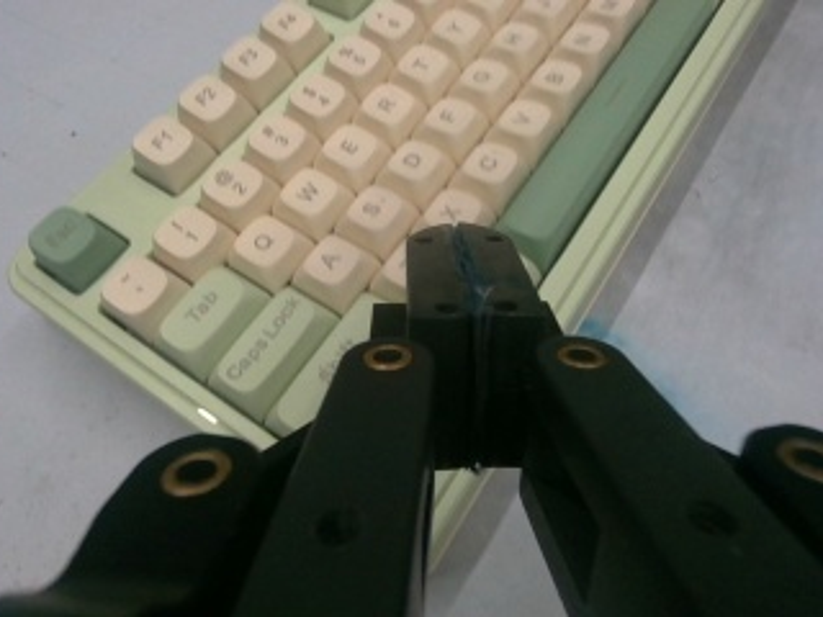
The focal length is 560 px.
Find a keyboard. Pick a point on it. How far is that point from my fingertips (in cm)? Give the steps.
Where the fingertips would meet: pixel (449, 285), depth ≈ 10.8 cm
Keyboard: pixel (369, 155), depth ≈ 15.9 cm
Ahead = object depth − fingertip depth = 15.9 − 10.8 = 5.1 cm
Right of the fingertips ≈ -2.1 cm
Down from the fingertips ≈ -3.9 cm
Distance = √(ahead² + right² + down²) = √(5.1² + (-2.1)² + (-3.9)²) = 6.8 cm
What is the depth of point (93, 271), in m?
0.150
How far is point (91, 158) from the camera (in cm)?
21.5
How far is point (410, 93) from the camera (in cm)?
17.0
